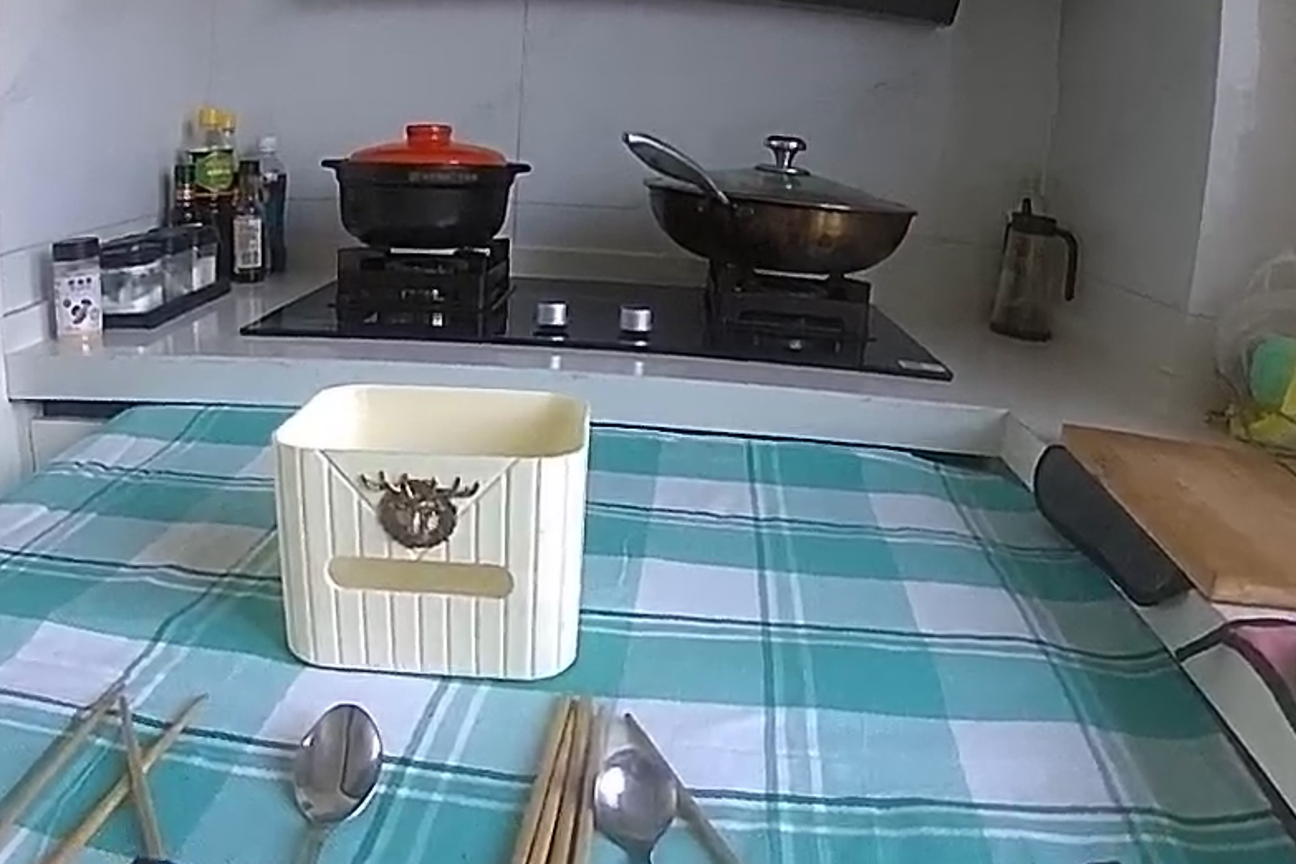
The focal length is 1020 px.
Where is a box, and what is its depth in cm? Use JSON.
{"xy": [426, 513], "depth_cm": 48.8}
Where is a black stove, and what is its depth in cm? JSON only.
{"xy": [462, 297], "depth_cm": 111.8}
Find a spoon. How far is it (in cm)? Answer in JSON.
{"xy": [343, 752], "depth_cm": 43.0}
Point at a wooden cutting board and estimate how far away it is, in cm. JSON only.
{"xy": [1235, 520], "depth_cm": 60.5}
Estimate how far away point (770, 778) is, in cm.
46.3
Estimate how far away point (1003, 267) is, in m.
1.291
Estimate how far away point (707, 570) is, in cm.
66.9
